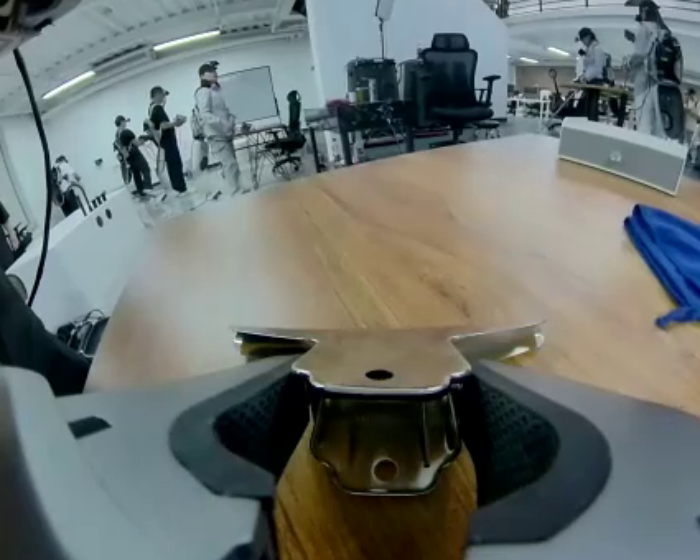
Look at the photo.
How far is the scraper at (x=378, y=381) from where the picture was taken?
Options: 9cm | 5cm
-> 9cm
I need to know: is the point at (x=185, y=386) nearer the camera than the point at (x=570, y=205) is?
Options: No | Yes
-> Yes
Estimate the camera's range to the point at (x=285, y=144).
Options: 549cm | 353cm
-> 353cm
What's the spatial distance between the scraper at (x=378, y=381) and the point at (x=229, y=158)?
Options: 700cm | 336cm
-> 336cm
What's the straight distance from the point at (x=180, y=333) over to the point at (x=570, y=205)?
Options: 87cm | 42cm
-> 42cm
